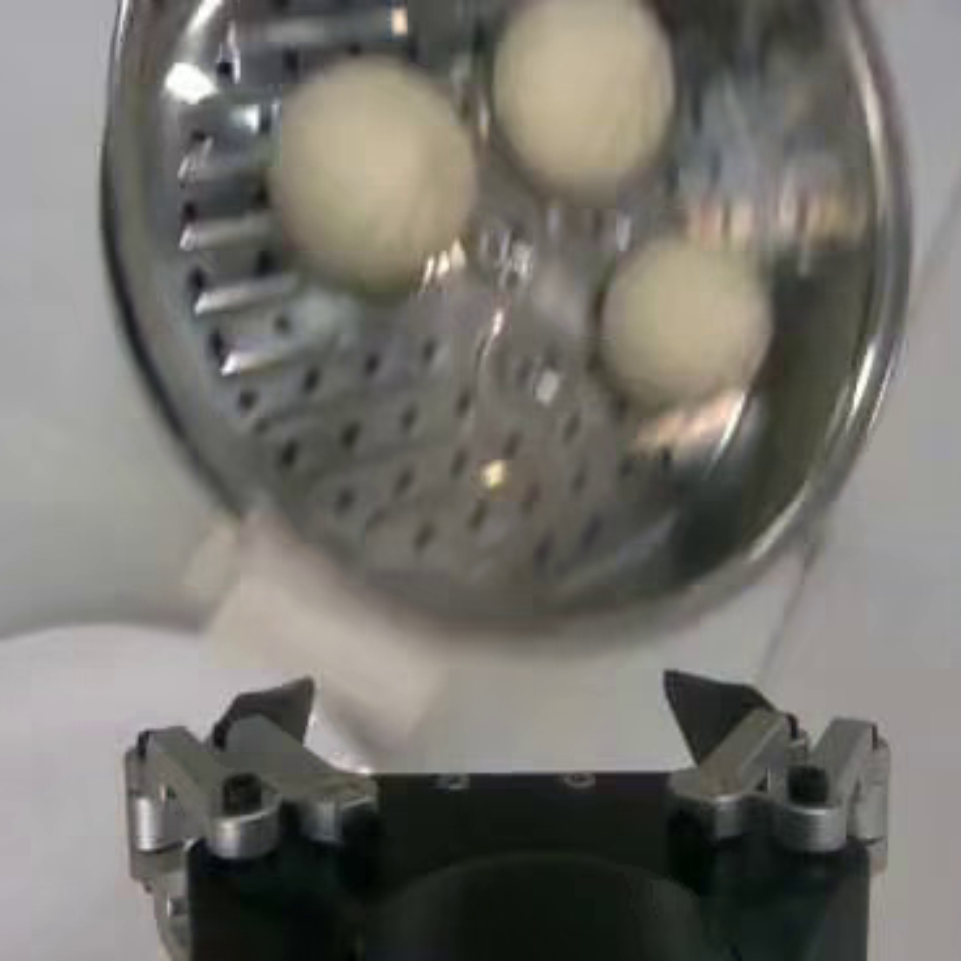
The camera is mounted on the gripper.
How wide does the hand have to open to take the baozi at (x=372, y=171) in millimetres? approximately 69 mm
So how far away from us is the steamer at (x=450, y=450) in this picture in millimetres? approximately 345 mm
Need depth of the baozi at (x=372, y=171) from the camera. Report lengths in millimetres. approximately 275 mm
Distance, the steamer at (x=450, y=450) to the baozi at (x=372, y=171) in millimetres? approximately 113 mm
